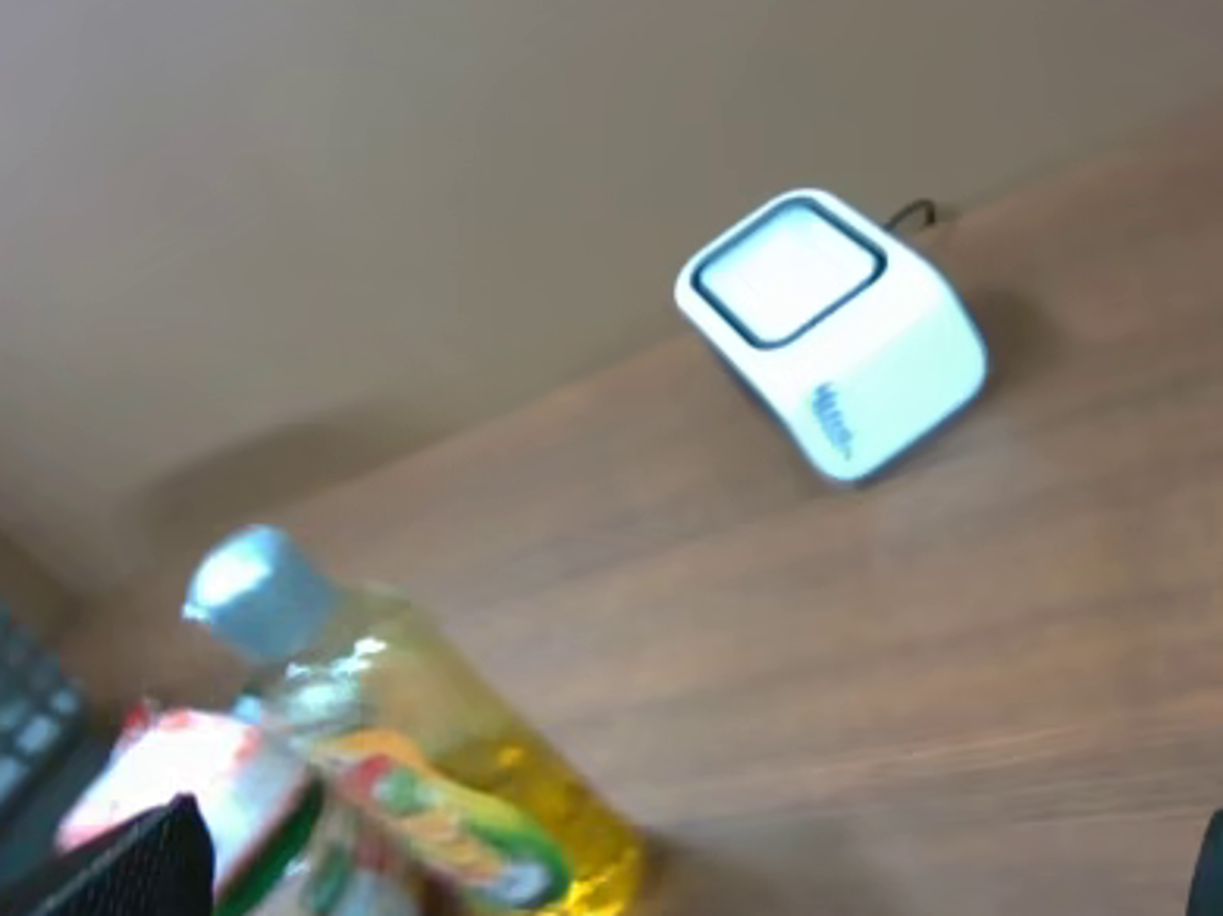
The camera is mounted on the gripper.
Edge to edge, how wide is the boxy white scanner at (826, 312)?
9.0 centimeters
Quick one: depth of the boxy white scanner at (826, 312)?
43.4 centimeters
